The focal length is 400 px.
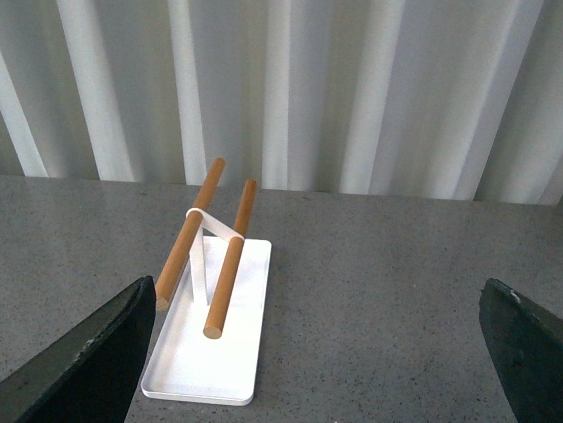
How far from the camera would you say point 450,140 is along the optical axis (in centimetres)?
66.9

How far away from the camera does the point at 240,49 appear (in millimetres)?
599

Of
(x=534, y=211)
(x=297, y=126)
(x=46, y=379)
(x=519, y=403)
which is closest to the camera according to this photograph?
(x=46, y=379)

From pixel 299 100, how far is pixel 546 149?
422 millimetres

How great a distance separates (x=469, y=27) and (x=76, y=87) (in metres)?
0.623

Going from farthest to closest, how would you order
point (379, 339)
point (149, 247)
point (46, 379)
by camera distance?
1. point (149, 247)
2. point (379, 339)
3. point (46, 379)

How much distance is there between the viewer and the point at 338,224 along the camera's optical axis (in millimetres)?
636

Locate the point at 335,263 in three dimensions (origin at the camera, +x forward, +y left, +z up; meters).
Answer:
(0.550, -0.074, -0.071)

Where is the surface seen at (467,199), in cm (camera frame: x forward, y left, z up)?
(73.0, -34.0, 2.2)

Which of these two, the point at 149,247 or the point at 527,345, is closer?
the point at 527,345

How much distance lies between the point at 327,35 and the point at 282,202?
27.2cm

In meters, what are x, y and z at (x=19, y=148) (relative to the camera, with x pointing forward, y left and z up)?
(0.699, 0.466, 0.112)

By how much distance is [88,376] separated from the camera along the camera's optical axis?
0.070m

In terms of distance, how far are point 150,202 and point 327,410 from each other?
0.446m

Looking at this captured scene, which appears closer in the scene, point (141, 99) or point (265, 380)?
point (265, 380)

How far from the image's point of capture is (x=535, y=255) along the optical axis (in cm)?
59.4

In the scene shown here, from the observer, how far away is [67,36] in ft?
1.922

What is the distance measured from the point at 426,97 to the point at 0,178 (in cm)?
76.3

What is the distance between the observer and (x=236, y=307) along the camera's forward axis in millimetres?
469

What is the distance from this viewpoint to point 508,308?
0.292ft

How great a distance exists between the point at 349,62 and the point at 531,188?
0.404 meters

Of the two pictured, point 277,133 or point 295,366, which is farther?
point 277,133

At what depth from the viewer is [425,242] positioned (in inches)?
23.79
